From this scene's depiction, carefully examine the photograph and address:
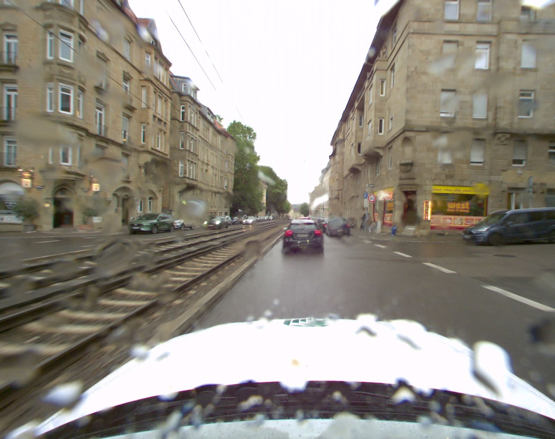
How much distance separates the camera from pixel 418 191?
1763 centimetres

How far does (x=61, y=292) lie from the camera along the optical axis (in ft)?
18.1

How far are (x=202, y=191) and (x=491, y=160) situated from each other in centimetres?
3829

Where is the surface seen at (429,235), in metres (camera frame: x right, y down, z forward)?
(10.35, 1.06, 17.44)

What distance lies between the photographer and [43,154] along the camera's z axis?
64.4 ft

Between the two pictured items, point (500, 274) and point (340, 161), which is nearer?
point (500, 274)

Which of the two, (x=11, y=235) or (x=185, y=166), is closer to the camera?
(x=11, y=235)

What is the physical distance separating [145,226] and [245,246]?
10.9 m

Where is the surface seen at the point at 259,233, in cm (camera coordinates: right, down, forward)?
(-151, 120, 2427)

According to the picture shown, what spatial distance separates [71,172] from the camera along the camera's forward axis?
1973cm

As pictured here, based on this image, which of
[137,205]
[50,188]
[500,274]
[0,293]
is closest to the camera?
[0,293]

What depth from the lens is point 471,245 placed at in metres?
12.9

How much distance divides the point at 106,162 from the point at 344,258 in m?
22.3

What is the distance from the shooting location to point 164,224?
23.4 m

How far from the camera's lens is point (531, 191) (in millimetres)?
16627

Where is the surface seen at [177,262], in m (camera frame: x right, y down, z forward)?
(-3.14, 1.36, 8.98)

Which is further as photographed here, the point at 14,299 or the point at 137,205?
the point at 137,205

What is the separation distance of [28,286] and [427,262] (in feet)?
32.9

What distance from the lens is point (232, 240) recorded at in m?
17.5

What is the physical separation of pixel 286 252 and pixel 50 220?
18.4 meters

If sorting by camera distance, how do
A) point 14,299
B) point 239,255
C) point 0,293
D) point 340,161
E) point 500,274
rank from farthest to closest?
1. point 340,161
2. point 239,255
3. point 500,274
4. point 0,293
5. point 14,299

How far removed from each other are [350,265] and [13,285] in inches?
318

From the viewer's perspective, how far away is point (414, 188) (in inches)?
693
